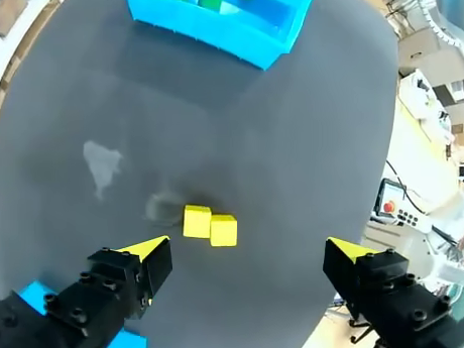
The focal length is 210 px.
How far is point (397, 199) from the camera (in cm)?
48.3
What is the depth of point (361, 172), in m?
0.329
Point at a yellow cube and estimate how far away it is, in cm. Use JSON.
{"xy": [222, 223], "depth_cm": 23.2}
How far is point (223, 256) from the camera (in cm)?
26.4
